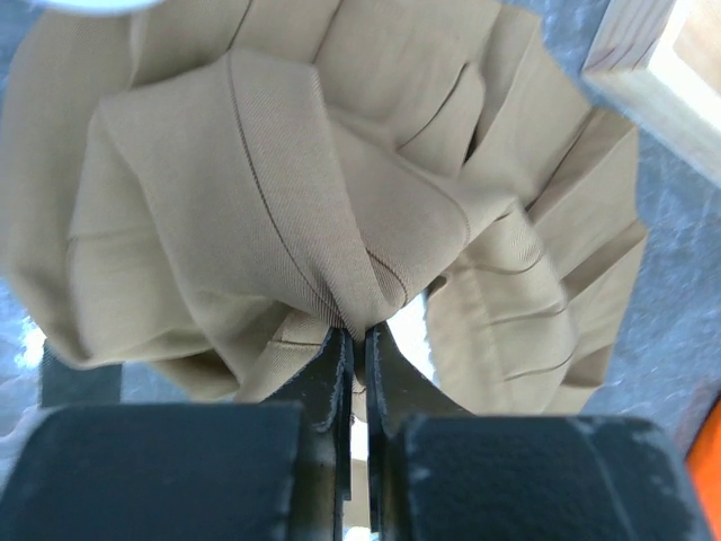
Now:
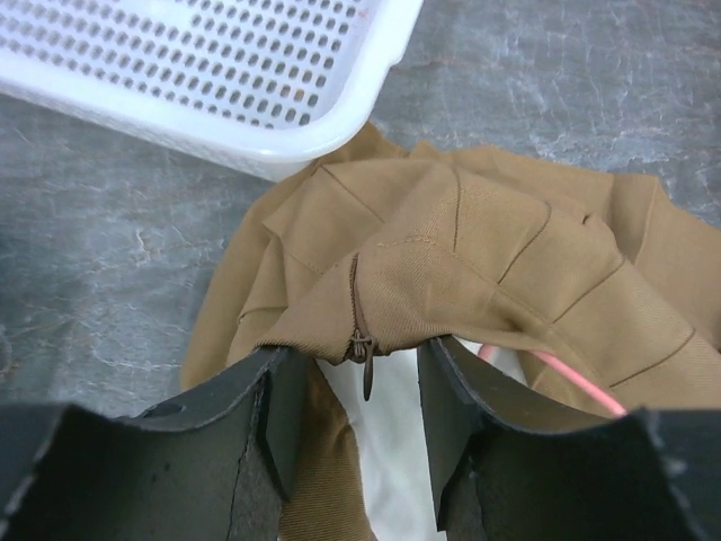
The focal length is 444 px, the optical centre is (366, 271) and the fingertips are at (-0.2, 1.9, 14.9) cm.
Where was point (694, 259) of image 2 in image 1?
[543, 112]
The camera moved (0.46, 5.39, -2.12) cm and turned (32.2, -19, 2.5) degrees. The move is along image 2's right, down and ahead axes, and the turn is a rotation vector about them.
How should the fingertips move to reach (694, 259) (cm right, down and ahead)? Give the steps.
In image 1: (543, 112)
Lens distortion: small
Corrected for the turn = (543, 112) rotated by (-32.2, 19, -2.5) degrees = (733, 353)
Disparity in y = 353 - 259 = 94 px
Pixels from centre = 353 - 271 = 82 px
Depth = (focal length × move down - pixels from centre × move ahead) / disparity = (444 × 5.39 - 82 × (-2.12)) / 94 = (2393.16 - (-173.84)) / 94 = 2567 / 94 = 27.3 cm
Right of the camera ≈ 20.5 cm
Down from the camera ≈ -0.8 cm
From the fingertips = (right, down, depth) - fingertips = (20.5, -0.8, 27.3) - (-0.2, 1.9, 14.9) = (20.7, -2.7, 12.4) cm
If I closed now, would that point be between the fingertips? no
